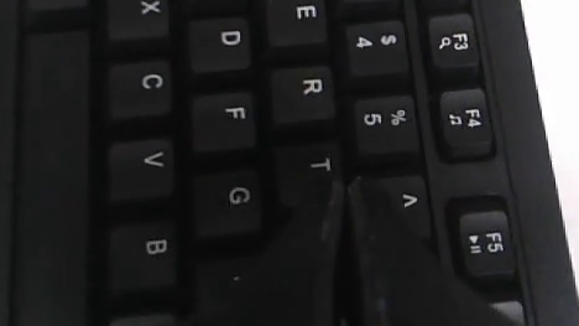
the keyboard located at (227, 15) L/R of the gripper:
left
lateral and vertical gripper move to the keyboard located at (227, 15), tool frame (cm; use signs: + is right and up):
[-2.8, 3.6]
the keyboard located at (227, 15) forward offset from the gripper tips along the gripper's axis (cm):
4.8
